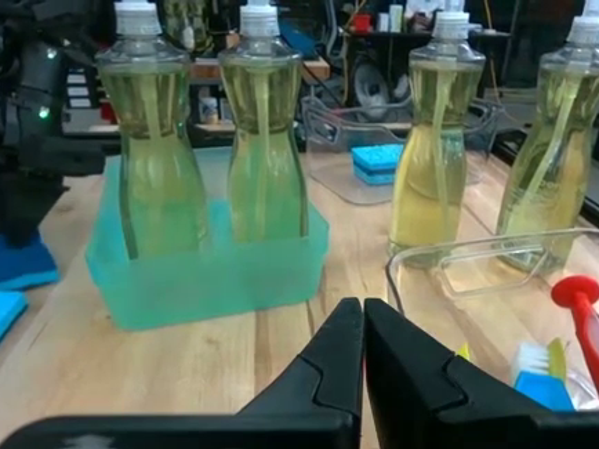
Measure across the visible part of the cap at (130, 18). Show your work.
True size ≈ 2.6 cm
Edge pixels: (116, 18), (158, 18)
Size in pixels = 158 − 116 = 42 px
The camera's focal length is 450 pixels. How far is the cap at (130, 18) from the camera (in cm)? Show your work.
Distance = focal length × true size / size in pixels = 450 × 2.6 / 42 = 27.9 cm
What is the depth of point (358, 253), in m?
0.465
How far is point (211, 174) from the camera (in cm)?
61.1
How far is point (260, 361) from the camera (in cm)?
32.7
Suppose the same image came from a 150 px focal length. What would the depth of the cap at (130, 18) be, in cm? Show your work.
Distance = focal length × true size / size in pixels = 150 × 2.6 / 42 = 9.3 cm
